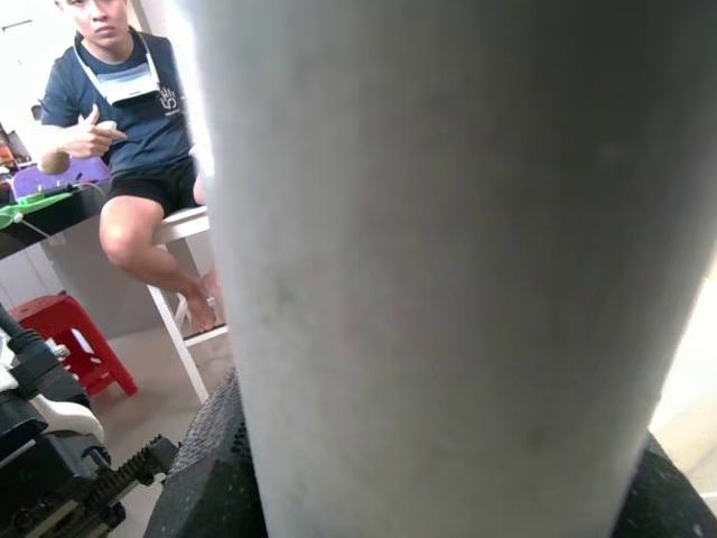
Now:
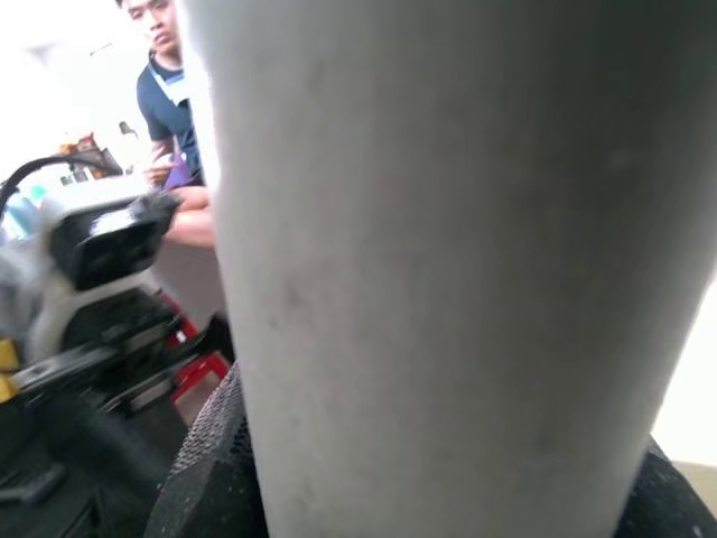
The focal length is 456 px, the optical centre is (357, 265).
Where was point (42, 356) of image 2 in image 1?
out of view
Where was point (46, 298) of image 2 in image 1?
out of view
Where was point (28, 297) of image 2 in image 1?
out of view
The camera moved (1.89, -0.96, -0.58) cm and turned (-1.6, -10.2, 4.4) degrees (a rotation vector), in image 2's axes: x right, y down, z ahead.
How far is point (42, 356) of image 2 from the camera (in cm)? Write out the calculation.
Match in image 1: out of view, so can't triangulate
Depth by eye ~ 19.8 cm
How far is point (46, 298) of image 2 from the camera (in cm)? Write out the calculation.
Match in image 1: out of view, so can't triangulate
Depth by eye ~ 19.5 cm
